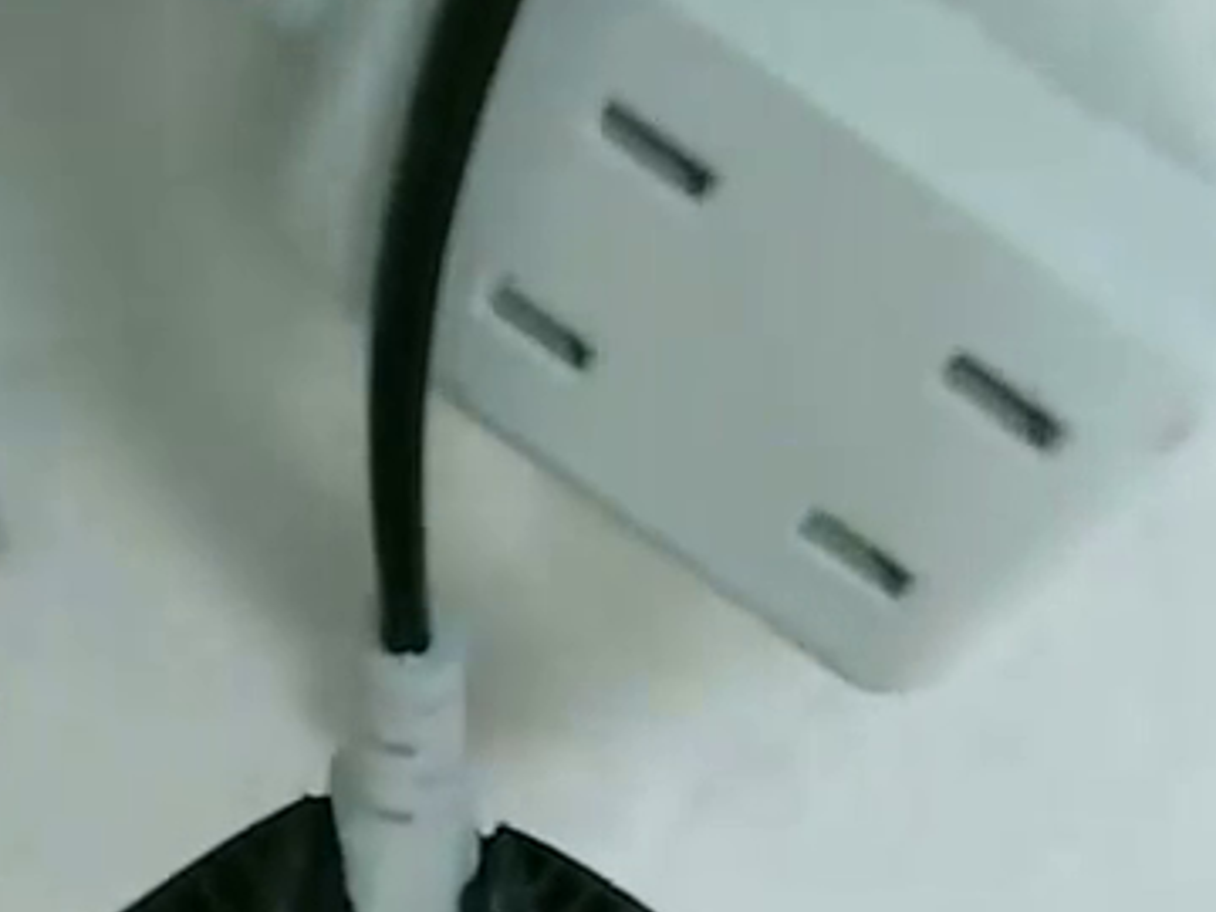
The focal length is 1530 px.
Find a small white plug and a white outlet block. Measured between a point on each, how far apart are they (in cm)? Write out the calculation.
Small white plug: at (403, 832), depth ≈ 12.5 cm
White outlet block: at (879, 363), depth ≈ 8.3 cm
Gap in the image plane ≈ 4.0 cm
Depth gap = 12.5 - 8.3 = 4.2 cm
Total distance = √(gap in the image plane² + depth gap²) = √(4.0² + 4.2²) = 5.8 cm
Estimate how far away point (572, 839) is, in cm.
14.2
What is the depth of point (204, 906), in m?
0.116
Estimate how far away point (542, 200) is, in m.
0.084
